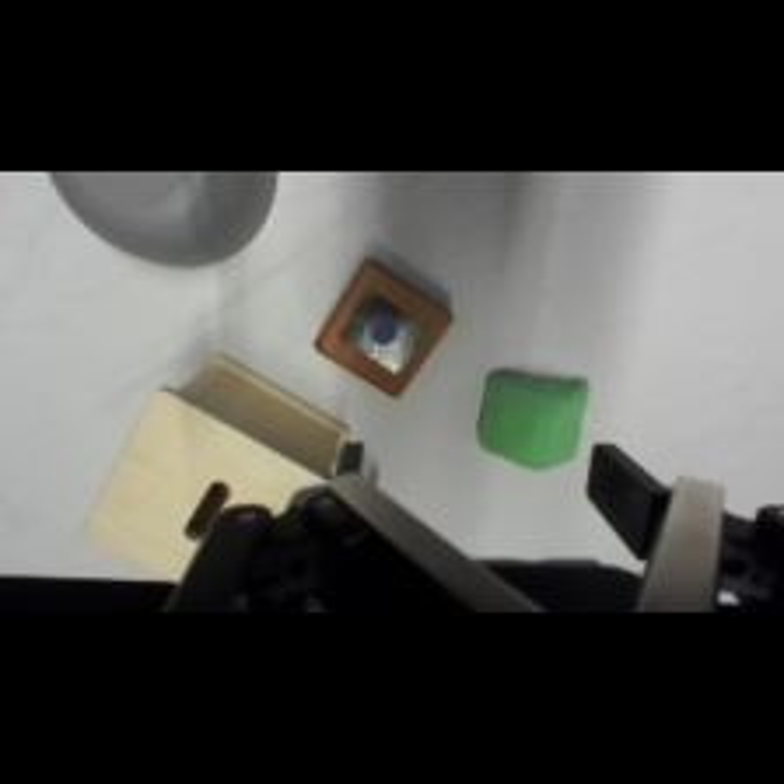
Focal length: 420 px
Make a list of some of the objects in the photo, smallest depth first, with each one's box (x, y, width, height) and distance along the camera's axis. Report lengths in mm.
- gray bowl: [52, 172, 224, 94]; 317 mm
- brown square object: [315, 262, 140, 137]; 346 mm
- green block: [480, 371, 112, 98]; 387 mm

